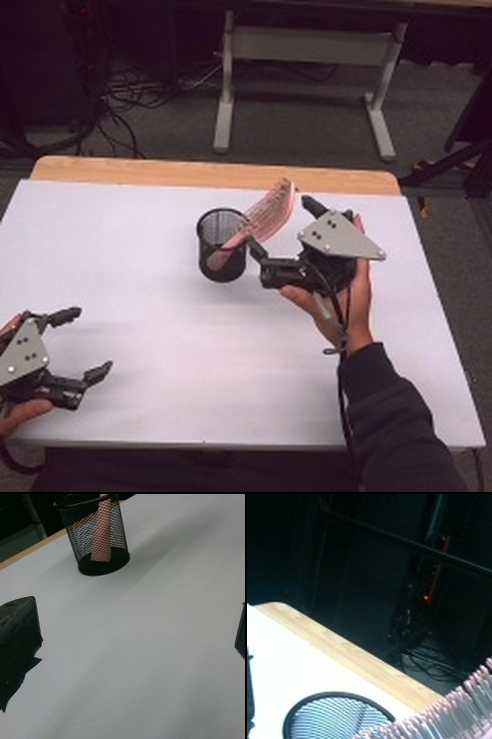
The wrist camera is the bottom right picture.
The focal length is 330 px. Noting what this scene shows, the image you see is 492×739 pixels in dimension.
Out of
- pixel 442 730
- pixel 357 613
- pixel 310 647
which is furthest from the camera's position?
pixel 357 613

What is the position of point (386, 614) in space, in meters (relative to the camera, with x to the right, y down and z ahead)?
(0.083, -0.006, 1.646)

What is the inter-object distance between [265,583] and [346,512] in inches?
18.76

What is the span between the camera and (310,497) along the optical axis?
138.8cm

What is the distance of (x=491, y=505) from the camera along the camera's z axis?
5.472ft

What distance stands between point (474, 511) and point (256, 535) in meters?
1.151

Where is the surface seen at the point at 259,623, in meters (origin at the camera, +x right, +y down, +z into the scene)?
(-0.183, 0.013, 0.557)

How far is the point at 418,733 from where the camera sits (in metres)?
0.168

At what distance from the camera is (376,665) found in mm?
561

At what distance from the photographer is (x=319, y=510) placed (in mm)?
1420

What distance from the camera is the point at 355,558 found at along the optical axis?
1.561 metres

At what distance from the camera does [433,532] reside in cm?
193.5

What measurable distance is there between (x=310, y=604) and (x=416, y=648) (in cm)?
77.8

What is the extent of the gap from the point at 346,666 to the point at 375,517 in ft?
3.690

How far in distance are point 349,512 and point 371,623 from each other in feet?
1.771

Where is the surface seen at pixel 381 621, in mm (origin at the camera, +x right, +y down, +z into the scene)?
(61, 25, 1658)

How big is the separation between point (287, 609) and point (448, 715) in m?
0.561

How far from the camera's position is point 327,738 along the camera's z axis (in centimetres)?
28.8

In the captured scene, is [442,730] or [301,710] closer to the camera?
[442,730]

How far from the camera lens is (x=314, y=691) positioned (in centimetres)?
43.0

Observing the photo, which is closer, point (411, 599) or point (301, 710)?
point (301, 710)

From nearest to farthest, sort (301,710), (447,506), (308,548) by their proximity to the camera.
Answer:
1. (301,710)
2. (308,548)
3. (447,506)
